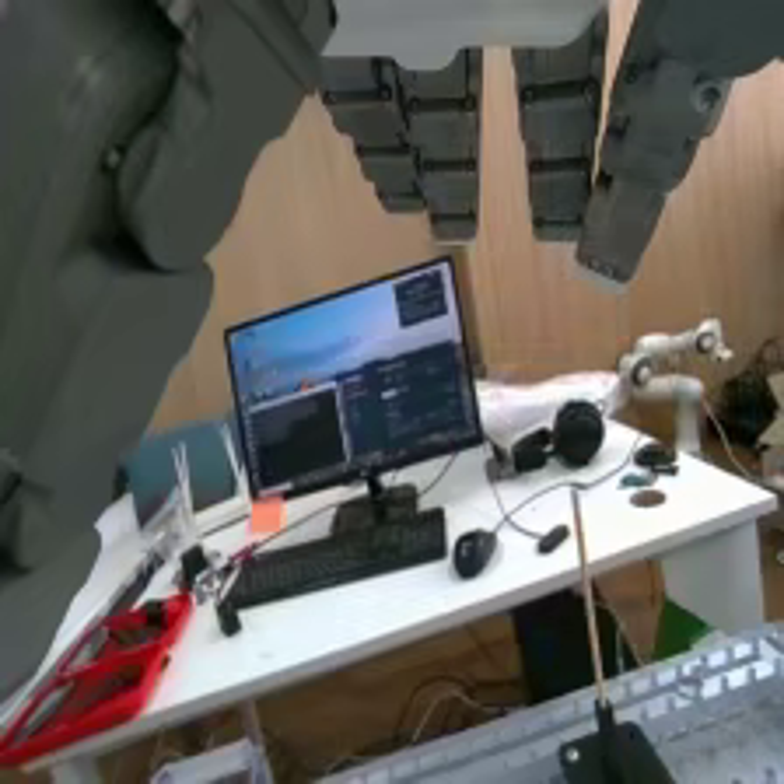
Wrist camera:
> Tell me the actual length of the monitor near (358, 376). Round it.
Along its longest axis, the monitor near (358, 376) measures 53 cm.
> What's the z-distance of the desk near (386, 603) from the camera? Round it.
From the lens, the desk near (386, 603) is about 79 cm away.
